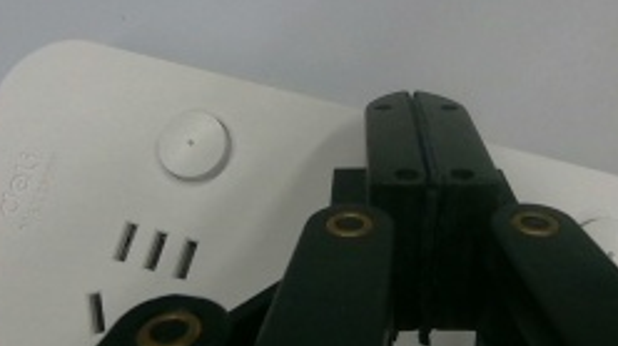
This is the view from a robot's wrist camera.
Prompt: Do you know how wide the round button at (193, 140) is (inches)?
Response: The round button at (193, 140): about 0.5 in.

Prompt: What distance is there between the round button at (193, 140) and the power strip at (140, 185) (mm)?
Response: My estimate is 14 mm.

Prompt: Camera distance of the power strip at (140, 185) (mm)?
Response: Its depth is about 109 mm.

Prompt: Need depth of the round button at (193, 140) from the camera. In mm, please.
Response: 109 mm, roughly.

